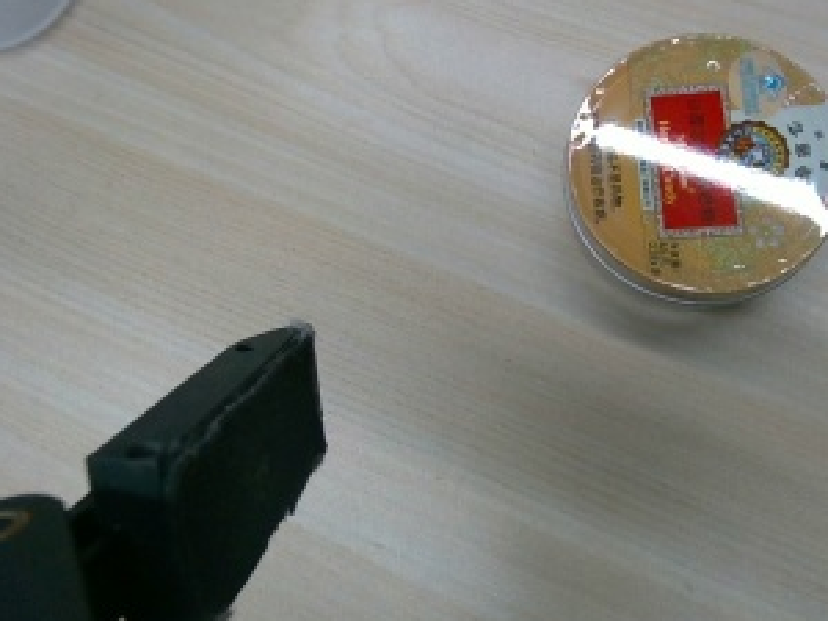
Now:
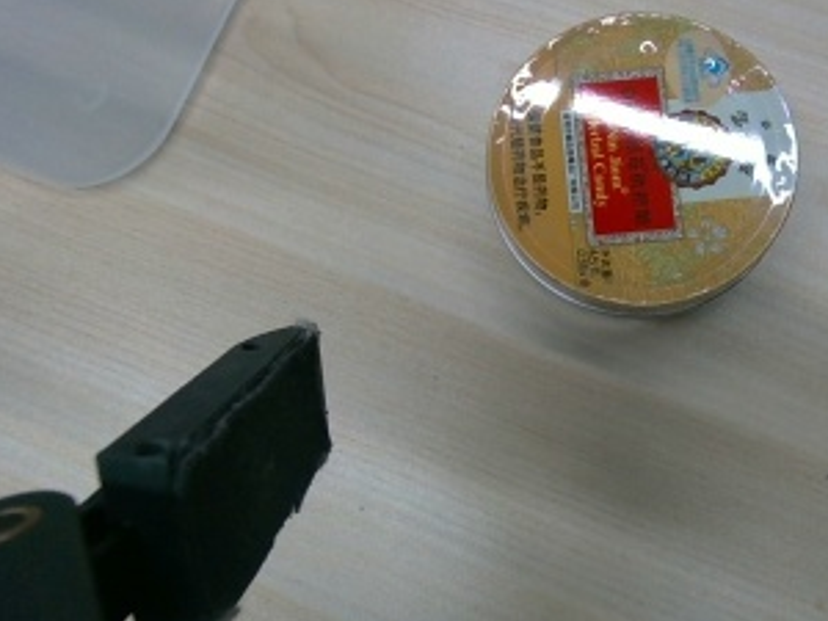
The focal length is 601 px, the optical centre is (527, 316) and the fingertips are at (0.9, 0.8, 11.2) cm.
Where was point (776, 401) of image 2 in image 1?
[824, 388]
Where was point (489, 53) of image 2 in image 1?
[559, 68]
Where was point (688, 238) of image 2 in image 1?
[749, 234]
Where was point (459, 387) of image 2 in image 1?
[530, 370]
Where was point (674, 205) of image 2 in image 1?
[736, 204]
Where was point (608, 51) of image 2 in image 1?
[676, 67]
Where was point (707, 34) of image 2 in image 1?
[766, 54]
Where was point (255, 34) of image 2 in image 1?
[347, 48]
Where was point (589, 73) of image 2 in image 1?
[659, 86]
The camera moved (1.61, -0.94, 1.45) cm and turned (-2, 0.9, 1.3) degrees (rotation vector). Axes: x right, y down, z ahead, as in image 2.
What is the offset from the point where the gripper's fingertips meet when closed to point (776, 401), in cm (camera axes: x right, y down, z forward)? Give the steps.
Same point in image 1: (824, 388)
Lens distortion: small
With the camera's turn undone = (824, 388) rotated by (2, -0.9, -1.3) degrees = (813, 360)
Parallax in y = 360 - 401 = -41 px
Pixels from centre = 360 - 316 = 44 px
Depth = (focal length * move down - pixels from centre * move ahead) / parallax = (601 * (-0.94) - 44 * 1.45) / (-41) = (-564.94 - 63.8) / (-41) = -628.74 / (-41) = 15.3 cm
Right of the camera = (x - centre x) * depth / focal length = (776 - 527) * 15.3 / 601 = 6.3 cm
Down from the camera = (y - centre y) * depth / focal length = (401 - 316) * 15.3 / 601 = 2.2 cm
Offset = (right, down, depth) - fingertips = (6.3, 2.2, 15.3) - (0.9, 0.8, 11.2) = (5.4, 1.4, 4.1) cm
Is that point where the fingertips would close? no
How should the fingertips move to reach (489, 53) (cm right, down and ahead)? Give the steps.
Same point in image 1: (559, 68)
Lens distortion: small
With the camera's turn undone = (559, 68) rotated by (2, -0.9, -1.3) degrees = (544, 43)
Parallax in x = 544 - 489 = 55 px
Pixels from centre = 544 - 527 = 17 px
Depth = (focal length * move right - pixels from centre * move ahead) / parallax = (601 * 1.61 - 17 * 1.45) / 55 = (967.61 - 24.65) / 55 = 942.96 / 55 = 17.1 cm
Right of the camera = (x - centre x) * depth / focal length = (489 - 527) * 17.1 / 601 = -1.1 cm
Down from the camera = (y - centre y) * depth / focal length = (53 - 316) * 17.1 / 601 = -7.5 cm
Offset = (right, down, depth) - fingertips = (-1.1, -7.5, 17.1) - (0.9, 0.8, 11.2) = (-2.0, -8.3, 5.9) cm
Is that point where the fingertips would close? no
